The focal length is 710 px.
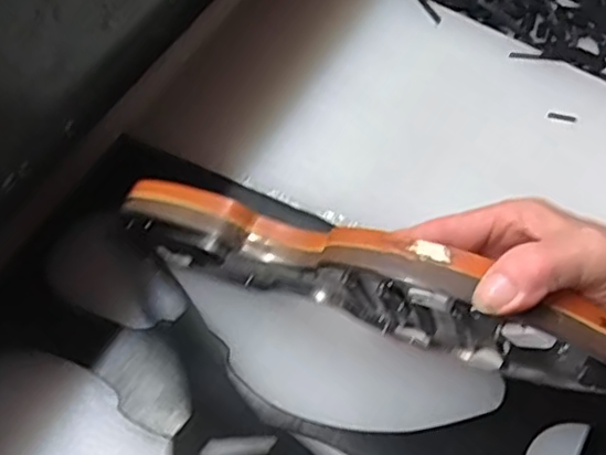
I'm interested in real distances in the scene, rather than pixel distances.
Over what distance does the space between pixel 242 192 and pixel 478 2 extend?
0.924 feet

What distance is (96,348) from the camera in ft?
1.399

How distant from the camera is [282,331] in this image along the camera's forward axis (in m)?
0.450

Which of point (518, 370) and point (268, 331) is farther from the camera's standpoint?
point (268, 331)

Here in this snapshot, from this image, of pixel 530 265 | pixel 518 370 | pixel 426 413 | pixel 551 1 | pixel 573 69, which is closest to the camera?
pixel 530 265

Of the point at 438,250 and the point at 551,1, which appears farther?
the point at 551,1

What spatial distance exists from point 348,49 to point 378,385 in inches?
10.88

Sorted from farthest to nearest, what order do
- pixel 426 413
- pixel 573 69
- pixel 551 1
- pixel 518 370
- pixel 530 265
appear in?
pixel 551 1 → pixel 573 69 → pixel 426 413 → pixel 518 370 → pixel 530 265

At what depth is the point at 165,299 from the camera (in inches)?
16.13

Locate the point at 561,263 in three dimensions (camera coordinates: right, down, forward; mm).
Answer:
(110, 15, 299)

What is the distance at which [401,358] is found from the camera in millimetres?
435

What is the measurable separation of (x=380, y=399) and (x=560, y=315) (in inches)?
6.21

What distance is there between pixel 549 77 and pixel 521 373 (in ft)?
0.943

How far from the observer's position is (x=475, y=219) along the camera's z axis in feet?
1.200

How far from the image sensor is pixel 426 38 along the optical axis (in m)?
0.591

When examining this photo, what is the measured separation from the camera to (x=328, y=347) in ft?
1.463

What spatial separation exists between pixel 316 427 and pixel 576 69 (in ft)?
1.199

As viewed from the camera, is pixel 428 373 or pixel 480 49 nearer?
pixel 428 373

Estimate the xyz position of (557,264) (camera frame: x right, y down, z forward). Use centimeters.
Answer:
(10.9, 1.6, 29.8)

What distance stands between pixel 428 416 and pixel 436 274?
0.145 meters

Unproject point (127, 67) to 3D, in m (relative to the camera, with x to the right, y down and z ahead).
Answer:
(-0.111, -0.102, 0.458)

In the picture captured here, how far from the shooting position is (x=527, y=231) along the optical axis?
353 millimetres

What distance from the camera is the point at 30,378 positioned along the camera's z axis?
41.7 centimetres
